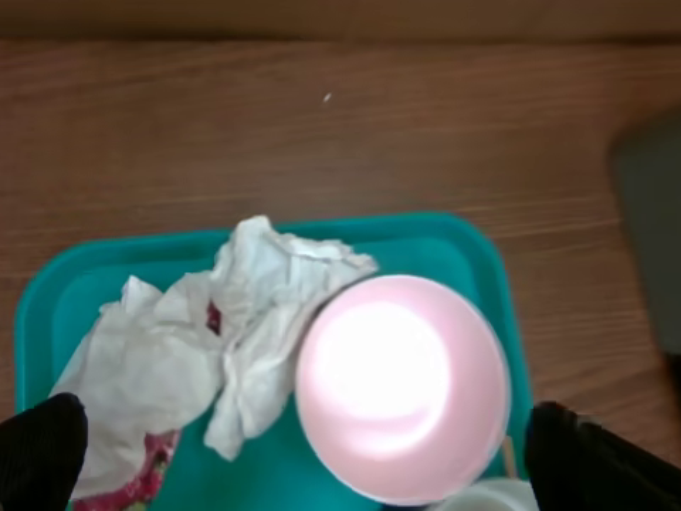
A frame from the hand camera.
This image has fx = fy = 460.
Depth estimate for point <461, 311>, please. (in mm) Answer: 273mm
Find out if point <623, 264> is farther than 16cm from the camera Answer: yes
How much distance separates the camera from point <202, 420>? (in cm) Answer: 27.0cm
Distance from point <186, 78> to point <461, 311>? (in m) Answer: 0.238m
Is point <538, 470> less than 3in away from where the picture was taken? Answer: no
